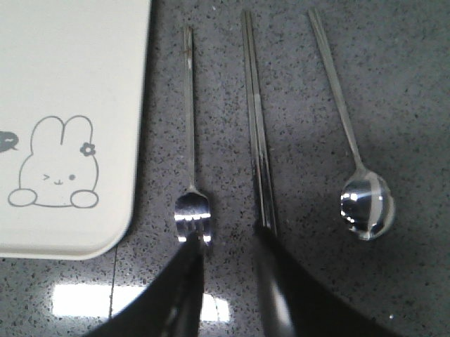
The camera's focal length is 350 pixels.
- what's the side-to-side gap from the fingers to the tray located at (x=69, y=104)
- left 12.4 centimeters
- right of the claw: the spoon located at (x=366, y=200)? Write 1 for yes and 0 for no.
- 1
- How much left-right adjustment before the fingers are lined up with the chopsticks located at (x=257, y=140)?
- right 2.2 centimeters
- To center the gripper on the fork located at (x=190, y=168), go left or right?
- left
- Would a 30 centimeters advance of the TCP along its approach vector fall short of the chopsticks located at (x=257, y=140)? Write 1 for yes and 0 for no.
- 0
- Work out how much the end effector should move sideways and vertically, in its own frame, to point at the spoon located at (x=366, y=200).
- right 9.5 centimeters, down 3.9 centimeters
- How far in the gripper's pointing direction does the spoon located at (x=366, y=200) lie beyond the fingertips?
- about 11.8 centimeters
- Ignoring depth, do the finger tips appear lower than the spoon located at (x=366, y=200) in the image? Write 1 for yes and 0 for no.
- 1
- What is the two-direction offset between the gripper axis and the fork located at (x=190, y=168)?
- left 2.8 centimeters, down 2.5 centimeters
